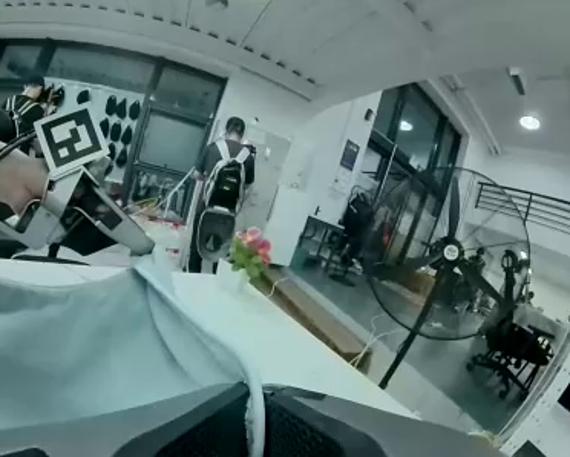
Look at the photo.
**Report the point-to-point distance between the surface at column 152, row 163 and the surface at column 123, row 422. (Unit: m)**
Approximately 3.42 m

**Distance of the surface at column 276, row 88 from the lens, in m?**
Approximately 3.11 m

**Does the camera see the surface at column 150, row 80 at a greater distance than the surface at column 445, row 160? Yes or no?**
No

